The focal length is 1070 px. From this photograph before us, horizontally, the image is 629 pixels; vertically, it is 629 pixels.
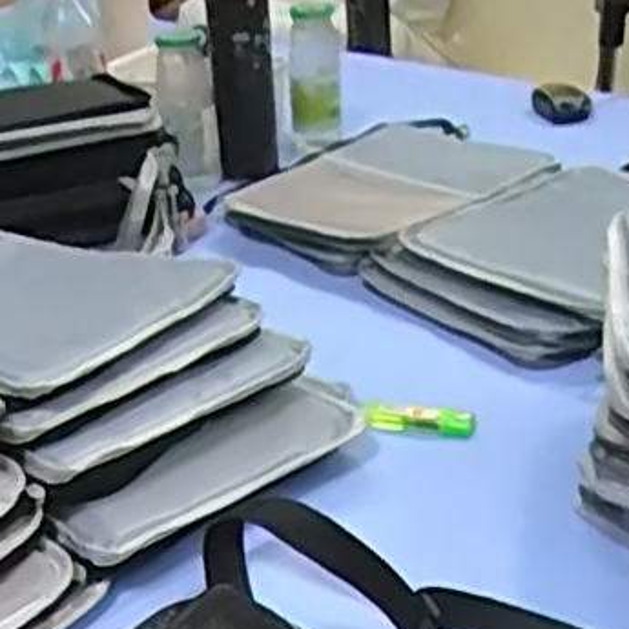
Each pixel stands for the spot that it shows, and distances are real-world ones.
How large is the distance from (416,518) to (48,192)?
47.7 cm

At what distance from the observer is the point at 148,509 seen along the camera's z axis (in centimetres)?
58.8

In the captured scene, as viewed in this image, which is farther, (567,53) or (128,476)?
(567,53)

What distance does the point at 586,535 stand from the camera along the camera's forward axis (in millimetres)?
617

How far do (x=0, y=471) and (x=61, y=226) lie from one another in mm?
434

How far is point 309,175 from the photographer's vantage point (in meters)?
1.05

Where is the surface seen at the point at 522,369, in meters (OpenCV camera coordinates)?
(0.154, 0.041, 0.795)

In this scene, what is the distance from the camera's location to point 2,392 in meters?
0.58

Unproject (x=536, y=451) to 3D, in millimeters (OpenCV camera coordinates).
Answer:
(145, 89, 697)

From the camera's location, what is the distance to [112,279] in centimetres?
79.6

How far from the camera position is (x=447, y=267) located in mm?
877

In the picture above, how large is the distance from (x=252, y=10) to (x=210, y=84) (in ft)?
0.29

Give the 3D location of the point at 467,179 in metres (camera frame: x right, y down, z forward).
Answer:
(0.146, -0.129, 1.036)

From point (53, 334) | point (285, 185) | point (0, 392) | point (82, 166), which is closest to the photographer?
point (0, 392)

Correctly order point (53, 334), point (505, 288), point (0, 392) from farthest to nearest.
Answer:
point (505, 288)
point (53, 334)
point (0, 392)

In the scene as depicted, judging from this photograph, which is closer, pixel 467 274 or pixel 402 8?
pixel 467 274

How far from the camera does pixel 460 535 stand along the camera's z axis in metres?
0.62

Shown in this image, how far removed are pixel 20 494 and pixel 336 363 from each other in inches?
13.10

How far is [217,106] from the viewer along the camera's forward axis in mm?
1145

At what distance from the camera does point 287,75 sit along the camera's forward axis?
50.16 inches

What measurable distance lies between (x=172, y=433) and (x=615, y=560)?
0.861ft

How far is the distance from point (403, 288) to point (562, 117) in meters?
0.54

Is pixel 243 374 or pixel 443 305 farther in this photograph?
pixel 443 305
